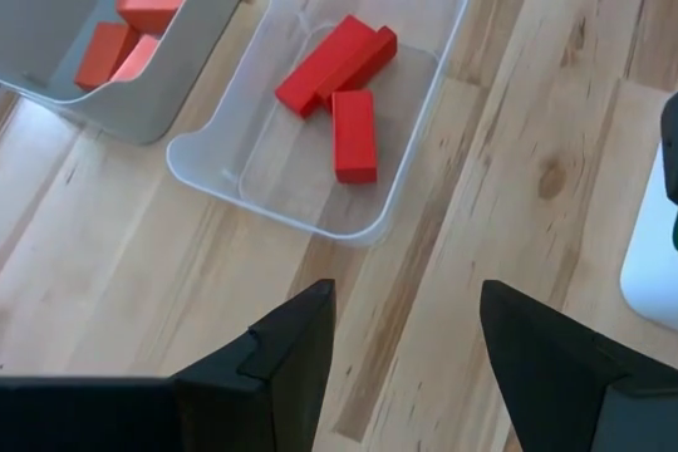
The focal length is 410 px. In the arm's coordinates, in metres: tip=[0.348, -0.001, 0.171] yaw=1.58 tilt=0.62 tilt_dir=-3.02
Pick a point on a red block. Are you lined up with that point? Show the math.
Red block: at (354, 117)
Going straight down, the gripper lands at: (414, 325)
Error right in the image ≈ -0.041 m
Error up in the image ≈ 0.144 m
Image right, in the arm's axes = (cos(yaw), sin(yaw)) = (cos(1.58), sin(1.58)) = (-0.009, 1.000)
Image up, in the arm's axes = (-sin(yaw), cos(yaw)) = (-1.000, -0.009)
Move = error right × image right + error up × image up = -0.041 × (-0.009, 1.000) + 0.144 × (-1.000, -0.009) = (-0.144, -0.042) m
Goal = tip + move = (0.348, -0.001) + (-0.144, -0.042) = (0.204, -0.043) m
Distance to move = √((-0.144)² + (-0.042)²) = 0.150 m
Lined up (within 0.02 m)? 0.150 ≥ 0.02, so no
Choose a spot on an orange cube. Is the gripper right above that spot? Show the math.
Orange cube: at (114, 39)
Going straight down, the gripper lands at: (414, 325)
Error right in the image ≈ -0.249 m
Error up in the image ≈ 0.235 m
Image right, in the arm's axes = (cos(yaw), sin(yaw)) = (cos(1.58), sin(1.58)) = (-0.009, 1.000)
Image up, in the arm's axes = (-sin(yaw), cos(yaw)) = (-1.000, -0.009)
Move = error right × image right + error up × image up = -0.249 × (-0.009, 1.000) + 0.235 × (-1.000, -0.009) = (-0.233, -0.251) m
Goal = tip + move = (0.348, -0.001) + (-0.233, -0.251) = (0.115, -0.252) m
Distance to move = √((-0.233)² + (-0.251)²) = 0.342 m
Lined up (within 0.02 m)? 0.342 ≥ 0.02, so no
